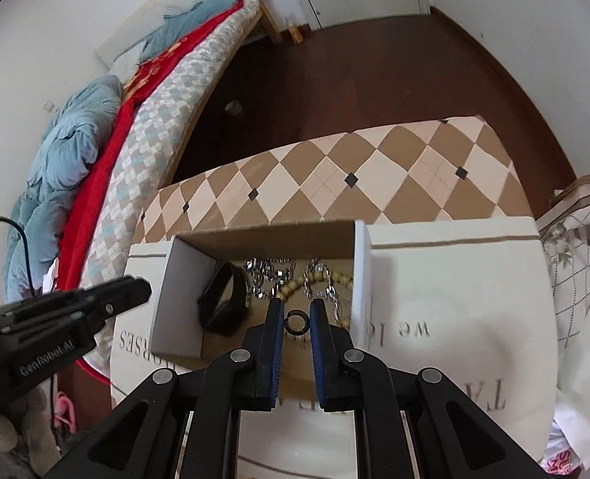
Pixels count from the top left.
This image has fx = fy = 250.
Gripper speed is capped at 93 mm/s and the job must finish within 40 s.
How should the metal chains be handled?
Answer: Lift them slowly and gently so they don't tangle or snag on other items.
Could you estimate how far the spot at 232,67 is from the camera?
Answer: 159.9 centimetres.
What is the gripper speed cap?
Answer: The gripper speed is capped at 93 mm/s.
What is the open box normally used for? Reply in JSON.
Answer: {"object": "open box", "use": "storing or carrying small items"}
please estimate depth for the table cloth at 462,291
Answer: 17.9 centimetres.
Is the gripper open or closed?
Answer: Nearly closed, gripping something
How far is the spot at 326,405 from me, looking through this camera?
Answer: 6.3 centimetres.
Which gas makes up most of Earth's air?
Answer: Nitrogen
